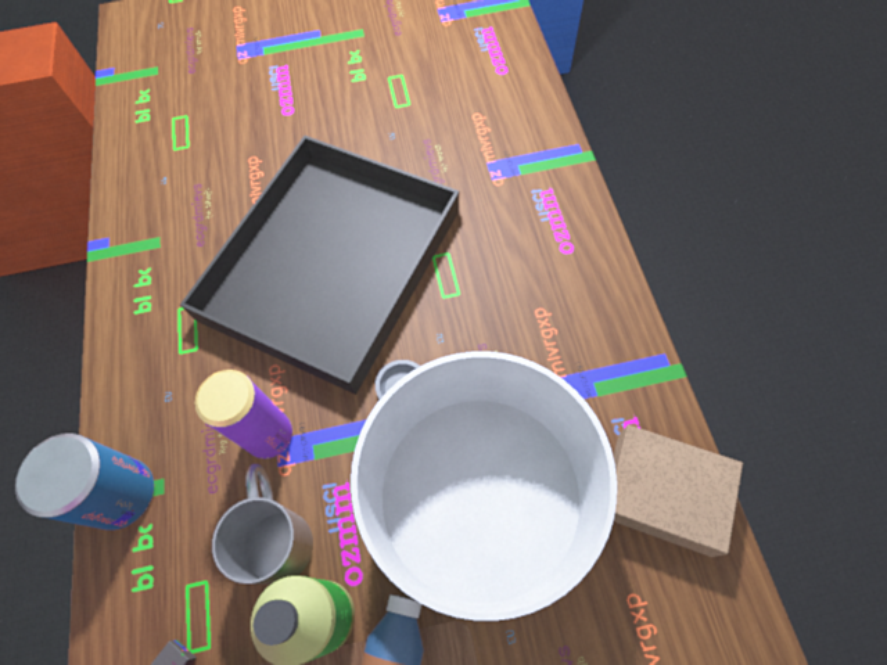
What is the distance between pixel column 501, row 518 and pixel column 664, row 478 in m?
0.165

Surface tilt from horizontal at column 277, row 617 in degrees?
0

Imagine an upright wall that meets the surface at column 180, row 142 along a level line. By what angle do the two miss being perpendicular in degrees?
0

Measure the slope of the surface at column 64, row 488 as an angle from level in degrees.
0

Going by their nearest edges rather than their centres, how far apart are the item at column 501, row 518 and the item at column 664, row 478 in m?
0.012

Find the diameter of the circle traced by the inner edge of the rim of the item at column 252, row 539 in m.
0.068

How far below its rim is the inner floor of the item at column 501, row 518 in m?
0.111

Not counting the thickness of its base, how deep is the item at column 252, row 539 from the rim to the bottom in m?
0.078

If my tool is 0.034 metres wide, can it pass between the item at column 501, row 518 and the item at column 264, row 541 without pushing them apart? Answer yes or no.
yes

